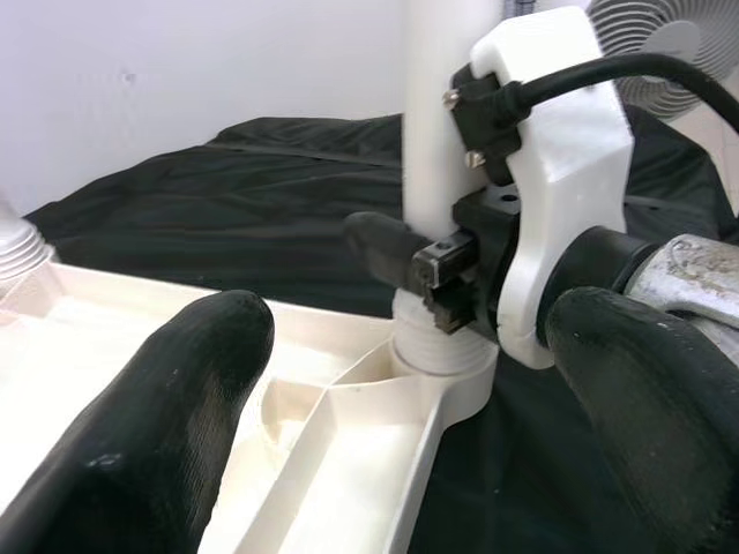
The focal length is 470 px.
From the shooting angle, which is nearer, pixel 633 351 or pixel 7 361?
pixel 633 351

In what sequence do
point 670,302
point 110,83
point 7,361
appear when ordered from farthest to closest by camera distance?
point 110,83, point 7,361, point 670,302

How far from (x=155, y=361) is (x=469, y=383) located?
185 mm

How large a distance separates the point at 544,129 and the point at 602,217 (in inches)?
1.57

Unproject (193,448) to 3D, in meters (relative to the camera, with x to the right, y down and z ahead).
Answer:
(-0.024, 0.023, 0.063)

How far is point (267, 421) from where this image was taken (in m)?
0.24

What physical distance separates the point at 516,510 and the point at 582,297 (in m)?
0.15

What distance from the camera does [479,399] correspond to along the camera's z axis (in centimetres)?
24.1

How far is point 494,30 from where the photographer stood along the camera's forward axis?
0.13 m

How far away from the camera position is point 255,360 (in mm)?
89

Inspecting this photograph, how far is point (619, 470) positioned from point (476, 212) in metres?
0.10

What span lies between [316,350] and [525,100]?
0.676 feet

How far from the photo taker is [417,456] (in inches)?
8.06

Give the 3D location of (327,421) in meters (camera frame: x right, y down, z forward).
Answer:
(-0.023, 0.072, 0.231)

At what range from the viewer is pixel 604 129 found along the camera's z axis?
13.7 cm

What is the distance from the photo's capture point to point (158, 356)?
69mm

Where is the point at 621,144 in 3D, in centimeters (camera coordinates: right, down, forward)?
(7.5, -3.9, 14.1)

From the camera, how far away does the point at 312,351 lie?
0.29 meters

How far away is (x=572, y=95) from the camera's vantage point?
129 mm

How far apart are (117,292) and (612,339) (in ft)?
1.07

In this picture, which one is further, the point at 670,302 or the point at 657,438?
the point at 670,302

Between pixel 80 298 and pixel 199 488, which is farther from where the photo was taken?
pixel 80 298

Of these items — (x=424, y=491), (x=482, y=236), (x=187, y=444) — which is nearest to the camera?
(x=187, y=444)
